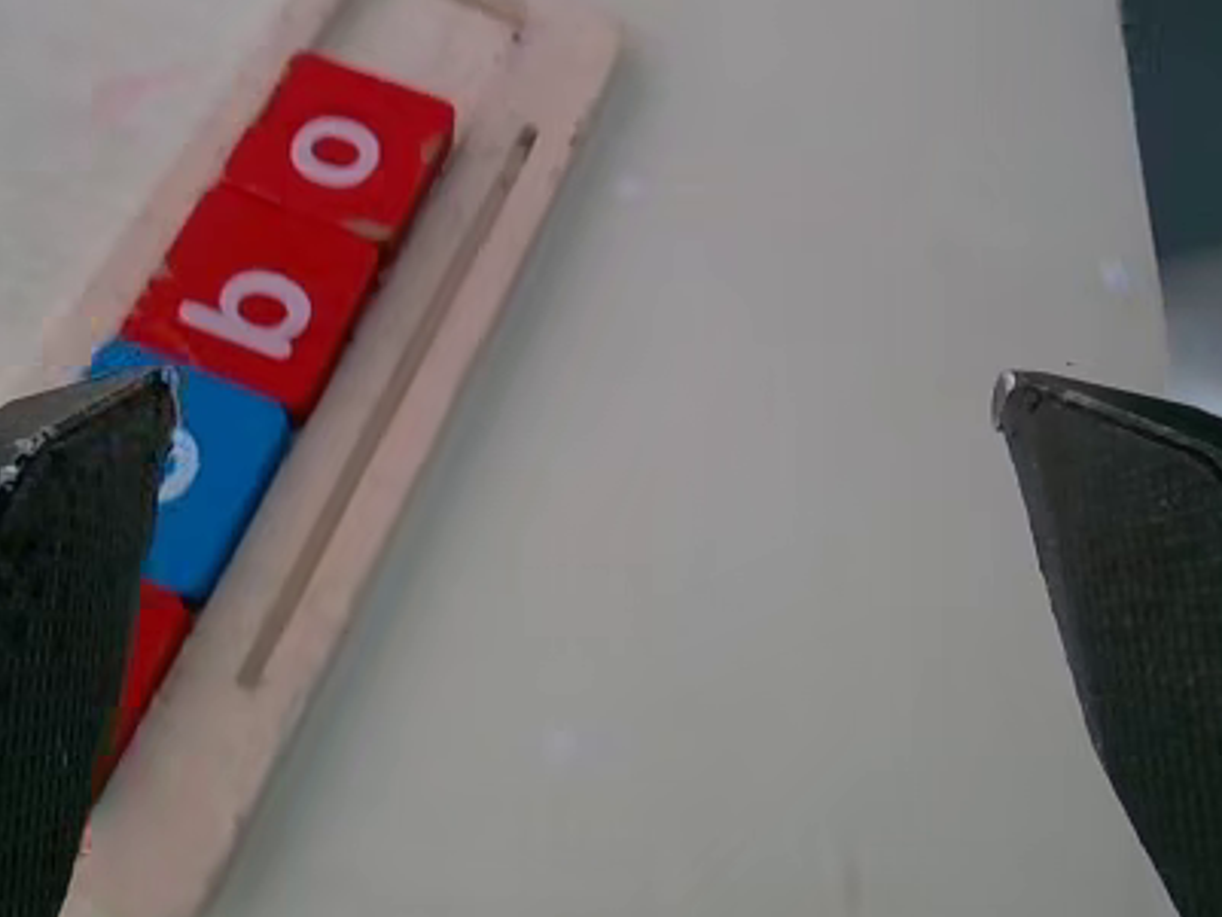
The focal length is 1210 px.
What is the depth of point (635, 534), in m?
0.18
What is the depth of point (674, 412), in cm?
19.1
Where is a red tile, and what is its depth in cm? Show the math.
Position in the image: (348, 147)
Opposite edges: (262, 116), (430, 179)
Size in the image = √((430 − 262)² + (179 − 116)²) = 179 px
Physical size ≈ 3.1 cm
Distance from the camera = focal length × physical size ÷ size in the image = 1210 × 3.1 ÷ 179 = 21.0 cm
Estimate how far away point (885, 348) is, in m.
0.20
